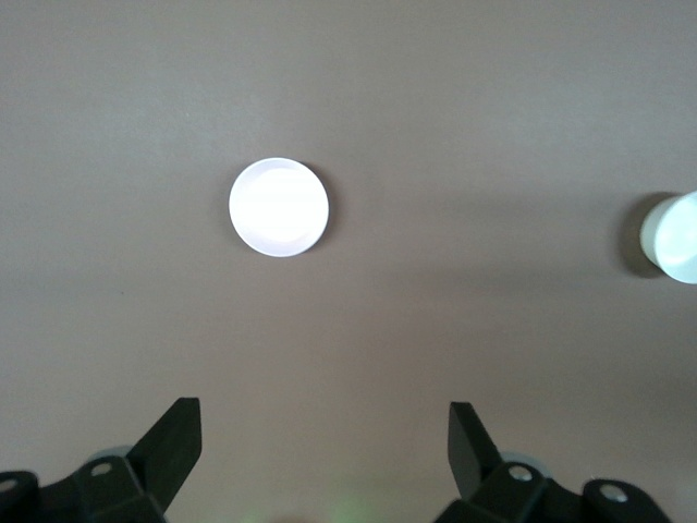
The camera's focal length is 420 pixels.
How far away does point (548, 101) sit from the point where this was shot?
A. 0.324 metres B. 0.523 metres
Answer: B.
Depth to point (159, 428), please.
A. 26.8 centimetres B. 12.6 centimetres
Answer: B.
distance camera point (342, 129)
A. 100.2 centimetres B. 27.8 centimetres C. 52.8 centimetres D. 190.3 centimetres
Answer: C.
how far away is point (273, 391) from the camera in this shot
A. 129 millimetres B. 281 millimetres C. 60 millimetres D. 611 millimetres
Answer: D.
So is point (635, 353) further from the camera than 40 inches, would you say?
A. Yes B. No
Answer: B.
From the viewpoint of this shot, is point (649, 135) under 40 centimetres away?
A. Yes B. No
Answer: B.
